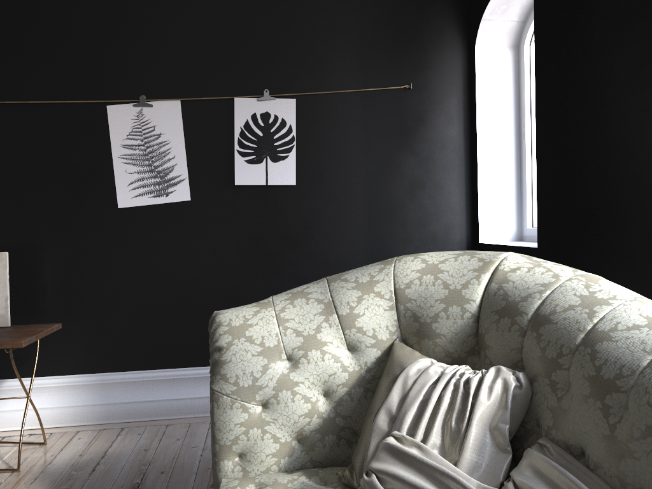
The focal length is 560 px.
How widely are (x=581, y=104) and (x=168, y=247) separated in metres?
2.56

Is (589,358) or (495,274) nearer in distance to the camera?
(589,358)

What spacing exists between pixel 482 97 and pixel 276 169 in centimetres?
147

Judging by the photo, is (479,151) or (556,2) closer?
(556,2)

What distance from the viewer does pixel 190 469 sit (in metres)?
2.94

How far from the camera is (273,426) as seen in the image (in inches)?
75.7

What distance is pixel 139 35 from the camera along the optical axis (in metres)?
3.62

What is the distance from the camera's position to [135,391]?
3721mm

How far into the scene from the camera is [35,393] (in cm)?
365

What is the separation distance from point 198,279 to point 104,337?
2.34 ft

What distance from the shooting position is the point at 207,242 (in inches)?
147

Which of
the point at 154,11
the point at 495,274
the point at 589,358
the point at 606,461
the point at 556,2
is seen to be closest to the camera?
the point at 606,461

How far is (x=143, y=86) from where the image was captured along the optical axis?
3642 mm

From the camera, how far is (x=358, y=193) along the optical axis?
383 centimetres

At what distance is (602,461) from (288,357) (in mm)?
1047

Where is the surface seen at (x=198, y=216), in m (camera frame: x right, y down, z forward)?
(-0.84, -0.26, 3.72)

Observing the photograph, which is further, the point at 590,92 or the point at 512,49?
the point at 512,49

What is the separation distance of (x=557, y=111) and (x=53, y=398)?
345 cm

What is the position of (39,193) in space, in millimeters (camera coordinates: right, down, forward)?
(-1833, -400, 3607)

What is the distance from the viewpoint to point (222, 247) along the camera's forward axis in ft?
12.3

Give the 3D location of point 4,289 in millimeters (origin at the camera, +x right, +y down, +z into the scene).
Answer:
(-1892, 198, 3324)

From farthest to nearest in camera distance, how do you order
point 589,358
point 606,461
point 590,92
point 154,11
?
1. point 154,11
2. point 590,92
3. point 589,358
4. point 606,461

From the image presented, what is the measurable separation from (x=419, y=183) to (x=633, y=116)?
1763 millimetres
